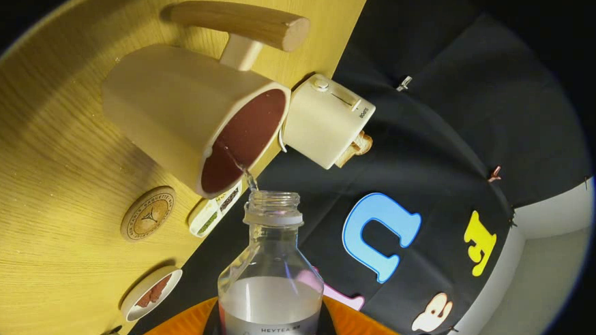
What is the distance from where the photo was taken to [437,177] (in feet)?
2.979

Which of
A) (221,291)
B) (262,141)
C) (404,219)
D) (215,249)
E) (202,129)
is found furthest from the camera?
(404,219)

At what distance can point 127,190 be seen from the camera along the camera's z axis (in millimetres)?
168

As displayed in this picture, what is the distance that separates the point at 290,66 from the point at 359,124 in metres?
0.183

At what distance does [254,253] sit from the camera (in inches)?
4.00

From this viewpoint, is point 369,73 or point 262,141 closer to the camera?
point 262,141

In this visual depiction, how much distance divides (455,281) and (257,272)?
113.7 centimetres

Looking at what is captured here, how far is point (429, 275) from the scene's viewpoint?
2.362 feet

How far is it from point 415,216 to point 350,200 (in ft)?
1.004

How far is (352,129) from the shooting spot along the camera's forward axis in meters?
0.427

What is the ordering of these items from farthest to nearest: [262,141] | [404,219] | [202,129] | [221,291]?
[404,219] → [262,141] → [221,291] → [202,129]

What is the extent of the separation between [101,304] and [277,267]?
0.328m

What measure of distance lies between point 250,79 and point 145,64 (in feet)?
0.198

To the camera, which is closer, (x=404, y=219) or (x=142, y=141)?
(x=142, y=141)

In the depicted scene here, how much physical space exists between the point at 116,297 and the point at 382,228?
0.826m

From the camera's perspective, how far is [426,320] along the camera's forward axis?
0.636 m

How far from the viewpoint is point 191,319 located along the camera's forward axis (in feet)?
0.267

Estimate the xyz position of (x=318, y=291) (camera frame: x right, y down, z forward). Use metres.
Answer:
(0.013, 0.073, 0.098)

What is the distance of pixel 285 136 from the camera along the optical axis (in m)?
0.544

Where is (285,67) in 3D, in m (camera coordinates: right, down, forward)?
(-0.015, -0.191, 0.332)

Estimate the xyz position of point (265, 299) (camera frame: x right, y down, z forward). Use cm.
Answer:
(-1.4, 6.9, 8.6)

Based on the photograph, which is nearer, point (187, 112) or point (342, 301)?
point (187, 112)

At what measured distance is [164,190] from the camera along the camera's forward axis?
0.234 metres
